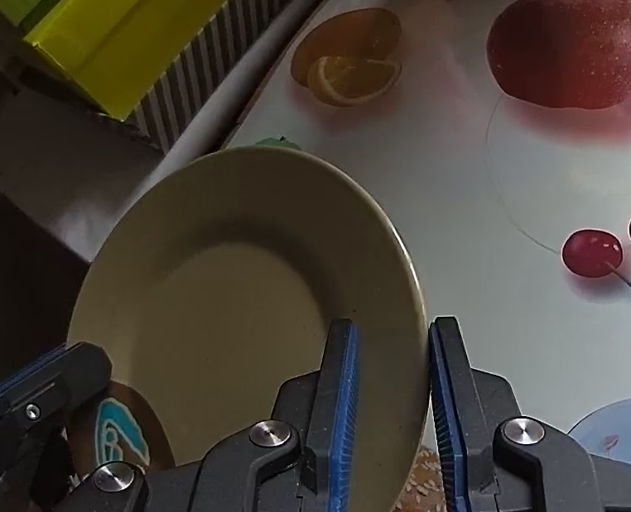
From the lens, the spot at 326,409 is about 9.1 cm away.
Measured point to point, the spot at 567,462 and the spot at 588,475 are 0.4 cm apart.
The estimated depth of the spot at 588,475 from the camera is 6.5 cm.
